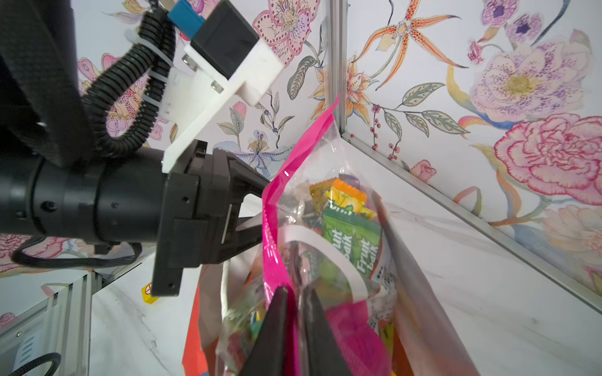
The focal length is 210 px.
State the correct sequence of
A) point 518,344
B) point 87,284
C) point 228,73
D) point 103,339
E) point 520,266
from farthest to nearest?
point 87,284
point 103,339
point 520,266
point 518,344
point 228,73

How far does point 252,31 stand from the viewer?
0.111 metres

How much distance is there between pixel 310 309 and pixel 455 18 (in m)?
0.443

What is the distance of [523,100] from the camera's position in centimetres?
30.8

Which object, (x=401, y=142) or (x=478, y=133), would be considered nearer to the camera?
(x=478, y=133)

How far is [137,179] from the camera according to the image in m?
0.114

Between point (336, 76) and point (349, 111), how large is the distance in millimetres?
104

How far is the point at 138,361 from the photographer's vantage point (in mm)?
362

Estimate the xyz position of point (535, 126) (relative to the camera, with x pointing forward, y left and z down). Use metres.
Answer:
(0.310, -0.357, -0.074)

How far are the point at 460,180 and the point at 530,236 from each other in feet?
0.451

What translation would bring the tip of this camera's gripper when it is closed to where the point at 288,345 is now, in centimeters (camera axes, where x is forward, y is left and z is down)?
(-2.5, 0.3, 0.1)

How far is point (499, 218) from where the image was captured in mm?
409

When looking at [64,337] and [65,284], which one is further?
[65,284]

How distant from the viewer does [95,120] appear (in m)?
0.091

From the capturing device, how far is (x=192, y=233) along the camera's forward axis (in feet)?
0.351

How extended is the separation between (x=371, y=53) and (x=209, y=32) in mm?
463

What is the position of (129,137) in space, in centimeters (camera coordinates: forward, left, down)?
(11.6, 9.1, -2.2)

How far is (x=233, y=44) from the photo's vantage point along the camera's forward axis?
0.361ft

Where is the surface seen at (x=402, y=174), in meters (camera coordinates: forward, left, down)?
(0.534, -0.274, -0.015)

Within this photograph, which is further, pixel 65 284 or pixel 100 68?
pixel 65 284

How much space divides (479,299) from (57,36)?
0.523 meters

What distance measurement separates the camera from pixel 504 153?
1.165 feet

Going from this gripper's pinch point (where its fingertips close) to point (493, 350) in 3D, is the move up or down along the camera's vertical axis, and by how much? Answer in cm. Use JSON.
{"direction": "down", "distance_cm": 17.5}

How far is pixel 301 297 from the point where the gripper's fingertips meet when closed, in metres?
0.014

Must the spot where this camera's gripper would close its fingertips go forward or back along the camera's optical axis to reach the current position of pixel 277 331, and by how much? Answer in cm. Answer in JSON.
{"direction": "back", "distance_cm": 2.8}

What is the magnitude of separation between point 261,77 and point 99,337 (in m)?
0.552

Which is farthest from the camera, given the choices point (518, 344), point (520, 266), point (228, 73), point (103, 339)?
point (103, 339)
